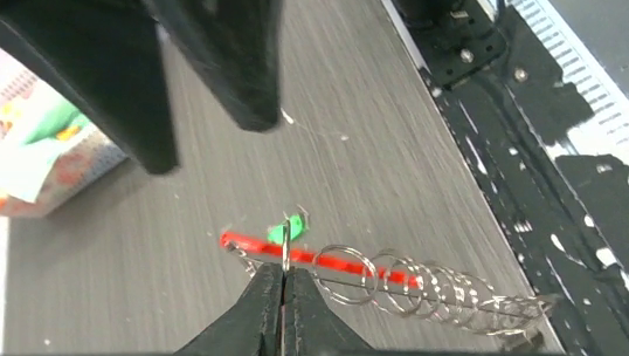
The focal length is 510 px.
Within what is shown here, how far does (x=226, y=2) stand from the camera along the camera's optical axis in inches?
5.55

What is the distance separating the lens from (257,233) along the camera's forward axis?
552 mm

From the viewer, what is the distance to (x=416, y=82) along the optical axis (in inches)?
20.65

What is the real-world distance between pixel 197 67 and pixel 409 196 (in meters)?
0.359

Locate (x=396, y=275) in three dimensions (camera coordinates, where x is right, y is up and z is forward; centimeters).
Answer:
(7.2, -8.6, 44.1)

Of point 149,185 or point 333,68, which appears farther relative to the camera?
point 149,185

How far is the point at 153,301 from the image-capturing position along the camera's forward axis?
1.941ft

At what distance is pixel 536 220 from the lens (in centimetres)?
41.0

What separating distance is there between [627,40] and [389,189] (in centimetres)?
22.8

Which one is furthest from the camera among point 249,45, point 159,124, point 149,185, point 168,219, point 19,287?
point 19,287

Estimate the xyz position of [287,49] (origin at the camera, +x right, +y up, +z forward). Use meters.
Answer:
(-0.035, 0.159, 0.646)

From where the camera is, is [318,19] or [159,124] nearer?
[159,124]

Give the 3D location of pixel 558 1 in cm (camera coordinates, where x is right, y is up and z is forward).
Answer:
(22.0, 15.8, 48.0)

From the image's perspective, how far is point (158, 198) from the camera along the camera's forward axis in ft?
2.175

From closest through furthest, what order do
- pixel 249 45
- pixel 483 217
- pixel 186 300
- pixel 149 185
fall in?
pixel 249 45 → pixel 483 217 → pixel 186 300 → pixel 149 185

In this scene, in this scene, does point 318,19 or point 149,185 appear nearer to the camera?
point 318,19

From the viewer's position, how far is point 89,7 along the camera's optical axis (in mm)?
183

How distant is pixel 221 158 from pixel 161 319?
207 mm

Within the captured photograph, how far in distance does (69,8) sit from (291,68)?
0.460 metres

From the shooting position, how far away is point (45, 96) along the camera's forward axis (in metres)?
0.660

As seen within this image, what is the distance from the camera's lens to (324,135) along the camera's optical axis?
0.559 m

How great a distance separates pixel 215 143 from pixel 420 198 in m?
0.291

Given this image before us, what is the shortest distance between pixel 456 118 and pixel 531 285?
6.63 inches
